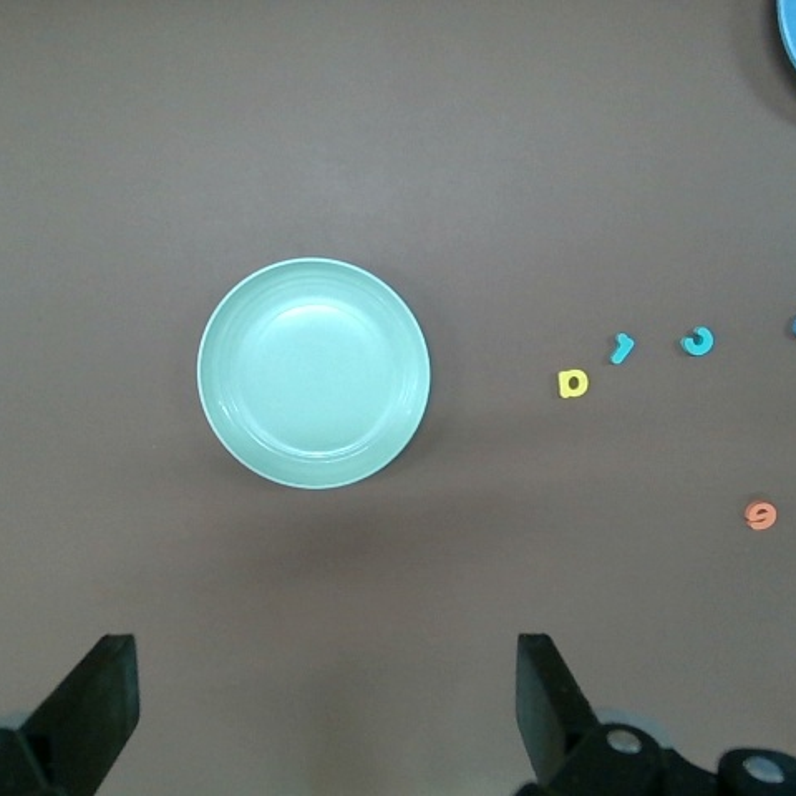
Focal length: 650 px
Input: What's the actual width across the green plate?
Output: 0.197 metres
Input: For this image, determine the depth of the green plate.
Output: 0.564 metres
